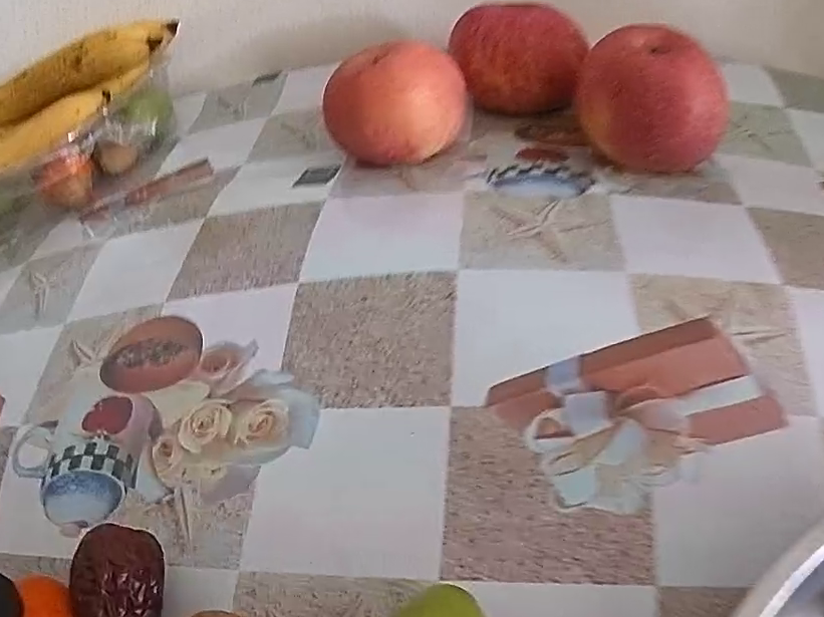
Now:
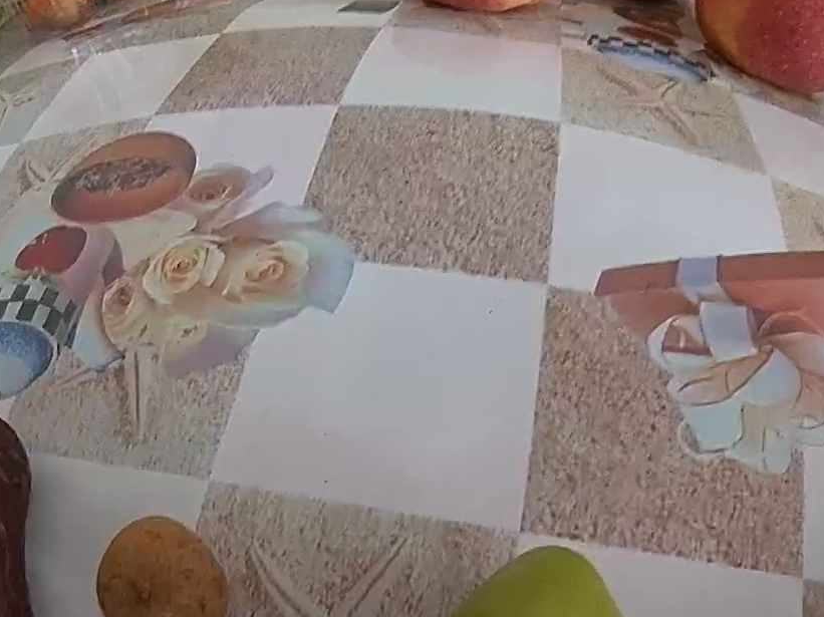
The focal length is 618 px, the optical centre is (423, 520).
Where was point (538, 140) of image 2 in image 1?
[441, 290]
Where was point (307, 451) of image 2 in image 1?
[299, 545]
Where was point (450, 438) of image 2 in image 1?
[389, 525]
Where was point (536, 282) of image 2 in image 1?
[442, 405]
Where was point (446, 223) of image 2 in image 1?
[379, 370]
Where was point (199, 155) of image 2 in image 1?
[204, 334]
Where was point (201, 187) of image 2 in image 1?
[209, 361]
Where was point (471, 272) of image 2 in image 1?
[397, 405]
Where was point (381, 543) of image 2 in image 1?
[350, 597]
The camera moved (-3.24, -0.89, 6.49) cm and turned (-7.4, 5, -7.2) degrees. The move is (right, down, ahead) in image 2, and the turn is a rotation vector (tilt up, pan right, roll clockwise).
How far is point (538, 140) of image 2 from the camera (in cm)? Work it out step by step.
In image 1: (441, 290)
Lens distortion: too large to triangulate
Depth ≈ 15.3 cm
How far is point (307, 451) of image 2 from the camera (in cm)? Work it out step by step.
In image 1: (299, 545)
Lens distortion: small
Corrected for the turn = (299, 545) rotated by (7.4, -5, 7.2) degrees = (244, 445)
Disparity in x = 244 - 307 = -63 px
Pixels from centre = 244 - 423 = -179 px
Depth = (focal length * move right - pixels from centre * move ahead) / disparity = (618 * (-3.24) - (-179) * 6.49) / (-63) = (-2002.32 - (-1161.71)) / (-63) = -840.61 / (-63) = 13.3 cm
